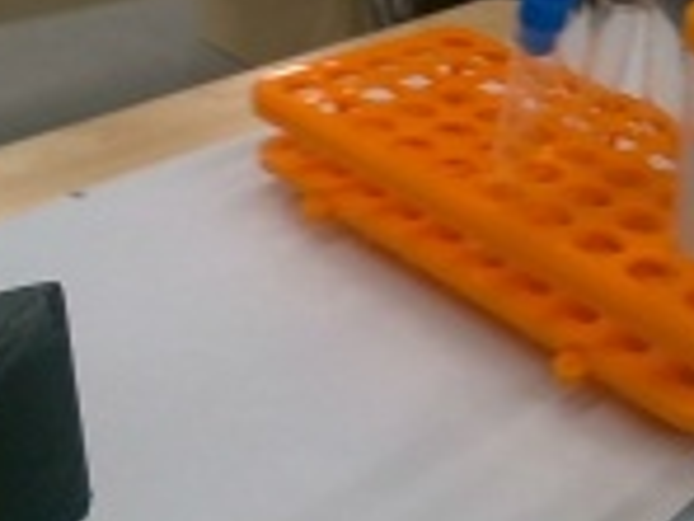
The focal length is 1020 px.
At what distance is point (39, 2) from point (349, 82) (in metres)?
1.356

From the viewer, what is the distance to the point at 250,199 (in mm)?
455

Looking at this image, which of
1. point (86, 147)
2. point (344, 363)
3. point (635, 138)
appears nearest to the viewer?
point (344, 363)

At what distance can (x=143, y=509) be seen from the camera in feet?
0.988

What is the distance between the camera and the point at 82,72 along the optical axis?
229.4 cm

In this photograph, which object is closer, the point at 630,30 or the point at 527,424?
the point at 527,424

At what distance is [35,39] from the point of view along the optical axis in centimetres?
226.4

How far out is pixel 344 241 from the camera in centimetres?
42.4

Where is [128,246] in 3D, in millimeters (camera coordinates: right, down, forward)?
(-86, -5, 424)

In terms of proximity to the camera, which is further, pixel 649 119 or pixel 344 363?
pixel 649 119

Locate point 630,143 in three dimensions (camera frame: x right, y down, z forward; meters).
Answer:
(0.114, -0.047, 0.399)

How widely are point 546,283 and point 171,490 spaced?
0.143m

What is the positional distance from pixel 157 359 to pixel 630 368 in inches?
6.35

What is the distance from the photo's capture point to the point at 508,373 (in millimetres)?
350

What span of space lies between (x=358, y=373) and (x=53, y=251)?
143mm

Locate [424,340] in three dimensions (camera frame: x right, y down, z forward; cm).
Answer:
(2.9, 2.9, 36.8)

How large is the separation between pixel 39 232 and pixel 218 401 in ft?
0.448

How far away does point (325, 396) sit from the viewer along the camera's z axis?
0.343m

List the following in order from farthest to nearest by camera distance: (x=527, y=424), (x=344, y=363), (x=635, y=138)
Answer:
(x=635, y=138)
(x=344, y=363)
(x=527, y=424)

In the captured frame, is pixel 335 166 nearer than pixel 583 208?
No

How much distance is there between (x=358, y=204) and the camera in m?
0.408

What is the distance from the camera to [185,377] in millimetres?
352

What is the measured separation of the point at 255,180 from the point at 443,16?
291mm
